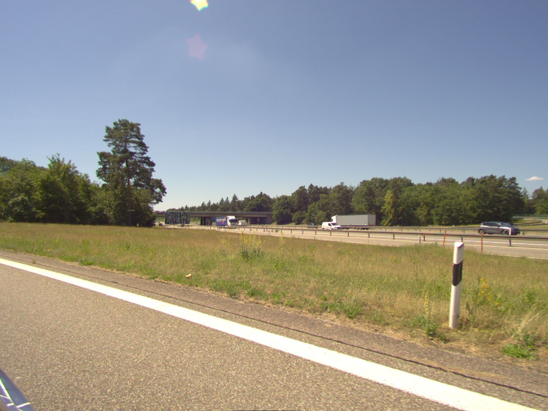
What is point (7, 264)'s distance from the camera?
8.71 metres

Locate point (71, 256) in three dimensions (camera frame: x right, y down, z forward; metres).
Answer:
(-6.17, 1.49, 10.29)

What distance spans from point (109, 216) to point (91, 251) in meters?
48.2

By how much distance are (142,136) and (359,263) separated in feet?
180

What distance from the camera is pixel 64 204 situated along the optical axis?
161 feet

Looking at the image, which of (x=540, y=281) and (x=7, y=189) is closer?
(x=540, y=281)

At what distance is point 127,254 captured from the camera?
10608 millimetres

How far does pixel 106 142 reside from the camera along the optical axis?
54.4 m

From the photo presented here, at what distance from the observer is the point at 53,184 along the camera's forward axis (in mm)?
48430

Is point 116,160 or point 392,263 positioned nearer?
point 392,263

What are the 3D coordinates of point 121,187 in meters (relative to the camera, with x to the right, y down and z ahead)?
(-24.39, -2.77, 54.10)

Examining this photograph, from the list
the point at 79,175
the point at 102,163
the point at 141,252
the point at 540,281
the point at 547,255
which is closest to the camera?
the point at 540,281

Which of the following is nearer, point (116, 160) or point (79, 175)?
point (116, 160)

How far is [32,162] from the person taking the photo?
54.2m

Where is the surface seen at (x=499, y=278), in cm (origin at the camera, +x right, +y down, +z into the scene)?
(482, 152, 743)

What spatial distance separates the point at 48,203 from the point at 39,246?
42.0m

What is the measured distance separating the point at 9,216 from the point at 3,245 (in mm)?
41858

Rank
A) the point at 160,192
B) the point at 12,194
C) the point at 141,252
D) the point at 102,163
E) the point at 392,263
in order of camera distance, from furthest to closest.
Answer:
the point at 160,192 → the point at 102,163 → the point at 12,194 → the point at 141,252 → the point at 392,263

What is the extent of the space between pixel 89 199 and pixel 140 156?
35.2ft

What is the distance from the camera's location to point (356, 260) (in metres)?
11.0

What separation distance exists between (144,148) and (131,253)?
48.1m

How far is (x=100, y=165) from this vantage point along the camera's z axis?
6062 cm

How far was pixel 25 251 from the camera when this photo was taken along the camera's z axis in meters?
11.6
